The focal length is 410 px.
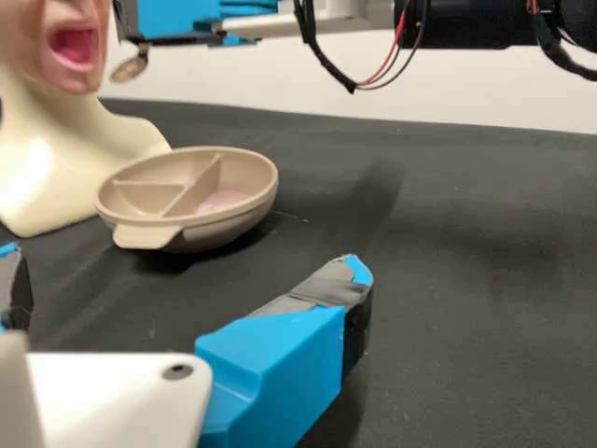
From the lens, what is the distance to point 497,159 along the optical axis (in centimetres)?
48.6

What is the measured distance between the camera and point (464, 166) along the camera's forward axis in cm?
47.6

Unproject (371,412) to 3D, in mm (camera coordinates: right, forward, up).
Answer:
(42, 233, -107)

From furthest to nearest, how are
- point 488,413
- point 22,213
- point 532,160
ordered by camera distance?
point 532,160 → point 22,213 → point 488,413

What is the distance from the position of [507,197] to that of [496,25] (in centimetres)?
20.7

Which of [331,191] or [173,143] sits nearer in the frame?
[331,191]

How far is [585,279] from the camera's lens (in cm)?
31.0

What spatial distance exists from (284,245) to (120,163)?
243mm

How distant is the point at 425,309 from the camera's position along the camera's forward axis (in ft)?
0.973

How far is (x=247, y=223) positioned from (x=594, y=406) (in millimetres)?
266

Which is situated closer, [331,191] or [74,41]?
[74,41]

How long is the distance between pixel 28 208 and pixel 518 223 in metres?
0.479

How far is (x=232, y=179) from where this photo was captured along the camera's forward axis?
45.1 cm

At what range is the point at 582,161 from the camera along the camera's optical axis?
46.4cm

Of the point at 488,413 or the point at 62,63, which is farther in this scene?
the point at 62,63

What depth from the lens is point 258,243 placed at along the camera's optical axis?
0.380 meters

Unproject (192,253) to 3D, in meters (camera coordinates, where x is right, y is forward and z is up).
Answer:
(-0.096, 0.371, -0.026)

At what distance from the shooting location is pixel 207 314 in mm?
305

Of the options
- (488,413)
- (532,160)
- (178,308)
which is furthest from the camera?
(532,160)

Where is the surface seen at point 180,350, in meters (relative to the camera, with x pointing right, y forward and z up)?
(-0.080, 0.278, -0.086)

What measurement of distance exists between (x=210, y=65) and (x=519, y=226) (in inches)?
22.78

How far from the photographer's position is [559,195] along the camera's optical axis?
409 mm

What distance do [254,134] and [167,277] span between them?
326mm
